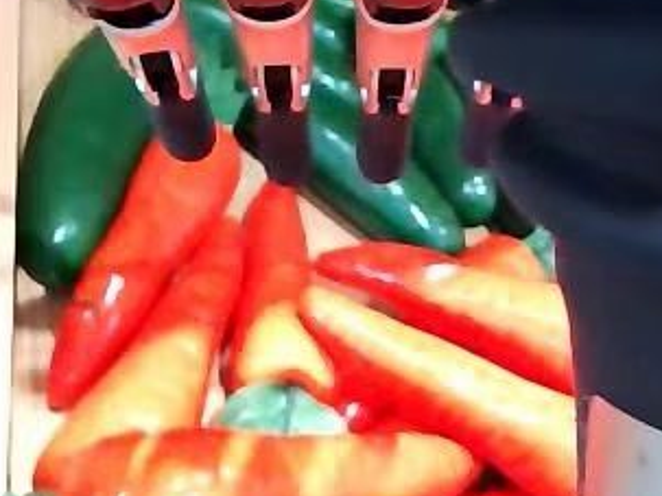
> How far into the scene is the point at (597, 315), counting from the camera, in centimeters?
6.6
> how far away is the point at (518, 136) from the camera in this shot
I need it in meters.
0.067
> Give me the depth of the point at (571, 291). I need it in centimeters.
6.9
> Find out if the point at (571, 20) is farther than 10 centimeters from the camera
No.
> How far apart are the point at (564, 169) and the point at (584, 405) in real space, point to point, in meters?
0.028
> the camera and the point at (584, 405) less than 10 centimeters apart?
Yes.
